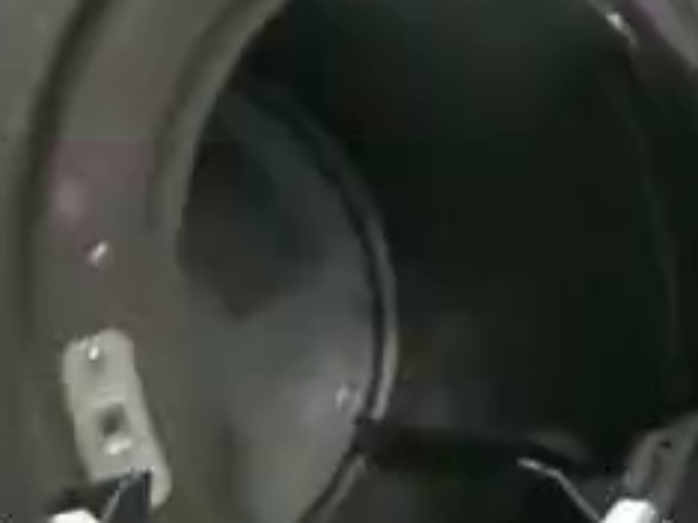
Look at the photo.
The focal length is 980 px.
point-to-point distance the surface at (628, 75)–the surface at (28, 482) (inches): 17
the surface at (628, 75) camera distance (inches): 25
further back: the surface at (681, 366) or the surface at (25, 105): surface at (681, 366)
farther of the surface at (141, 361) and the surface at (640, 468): surface at (640, 468)
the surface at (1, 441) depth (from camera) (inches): 17
